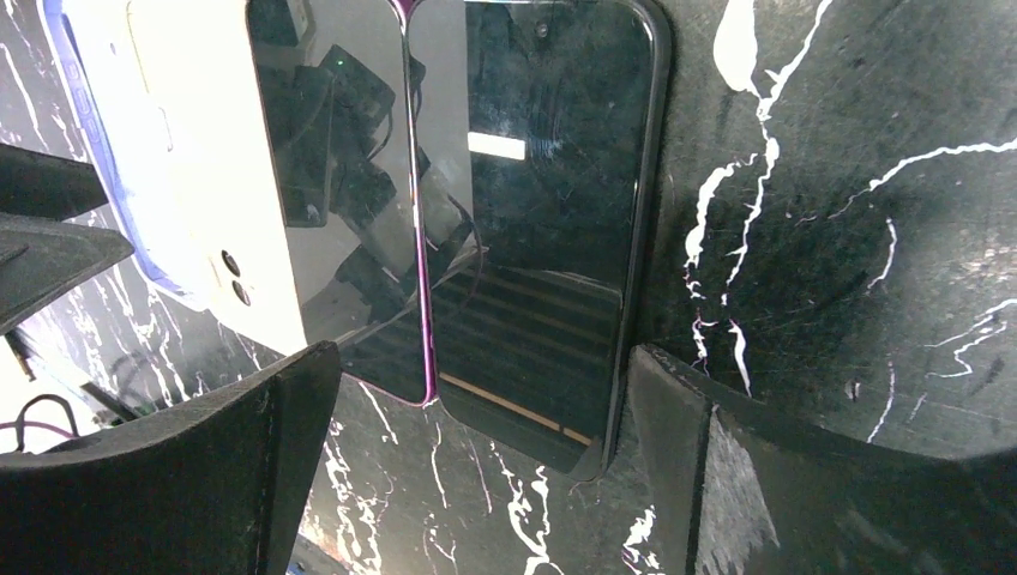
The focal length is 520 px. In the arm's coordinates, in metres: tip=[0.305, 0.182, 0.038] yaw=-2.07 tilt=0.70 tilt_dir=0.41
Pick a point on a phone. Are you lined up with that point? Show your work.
Phone: pixel (539, 122)
Where the gripper would land if lowered straight down: (523, 321)
Error right in the picture ≈ 0.005 m
Error up in the picture ≈ 0.062 m
Picture right, in the arm's axes = (cos(yaw), sin(yaw)) = (cos(-2.07), sin(-2.07)) = (-0.479, -0.878)
Picture up, in the arm's axes = (-sin(yaw), cos(yaw)) = (0.878, -0.479)
Move = error right × picture right + error up × picture up = 0.005 × (-0.479, -0.878) + 0.062 × (0.878, -0.479) = (0.052, -0.034) m
Goal = tip + move = (0.305, 0.182) + (0.052, -0.034) = (0.357, 0.148) m
Length of the move = √(0.052² + (-0.034)²) = 0.062 m
Lined up (within 0.02 m)? 0.062 ≥ 0.02, so no
